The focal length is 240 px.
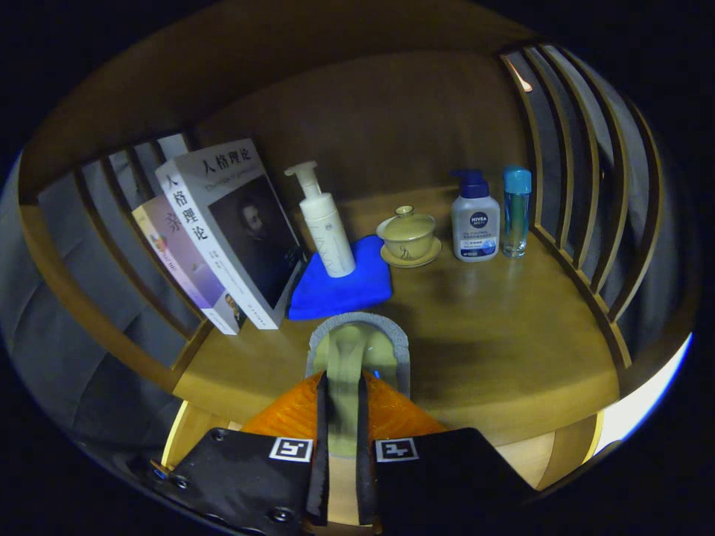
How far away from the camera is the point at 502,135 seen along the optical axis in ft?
0.849

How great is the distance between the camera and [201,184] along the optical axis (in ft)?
0.649

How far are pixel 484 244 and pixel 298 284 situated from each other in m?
0.256

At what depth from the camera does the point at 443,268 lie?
0.320 metres

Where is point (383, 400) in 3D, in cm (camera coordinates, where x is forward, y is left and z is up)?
(9.8, -1.3, -7.1)

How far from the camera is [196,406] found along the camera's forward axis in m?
0.204

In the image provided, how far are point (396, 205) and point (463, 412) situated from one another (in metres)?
0.327

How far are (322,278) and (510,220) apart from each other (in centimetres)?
27.2

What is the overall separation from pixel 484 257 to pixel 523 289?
0.076m

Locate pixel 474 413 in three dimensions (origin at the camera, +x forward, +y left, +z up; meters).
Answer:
(0.150, -0.099, -0.136)

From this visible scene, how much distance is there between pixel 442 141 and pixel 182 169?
12.83 inches

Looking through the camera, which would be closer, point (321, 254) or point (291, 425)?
point (291, 425)

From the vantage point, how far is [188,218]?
0.200 metres

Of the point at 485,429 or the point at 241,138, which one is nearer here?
the point at 485,429

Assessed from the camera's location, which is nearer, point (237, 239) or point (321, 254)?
point (237, 239)

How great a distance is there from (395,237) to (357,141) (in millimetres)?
173

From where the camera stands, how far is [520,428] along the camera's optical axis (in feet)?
0.393

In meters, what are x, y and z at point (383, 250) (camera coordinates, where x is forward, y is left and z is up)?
(0.355, -0.038, 0.030)

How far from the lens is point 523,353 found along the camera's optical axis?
0.182 metres

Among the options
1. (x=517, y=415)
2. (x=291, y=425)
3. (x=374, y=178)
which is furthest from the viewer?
(x=374, y=178)

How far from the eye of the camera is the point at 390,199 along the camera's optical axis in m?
0.361

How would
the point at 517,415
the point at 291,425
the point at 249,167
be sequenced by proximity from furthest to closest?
the point at 249,167, the point at 517,415, the point at 291,425

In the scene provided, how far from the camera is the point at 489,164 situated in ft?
0.969
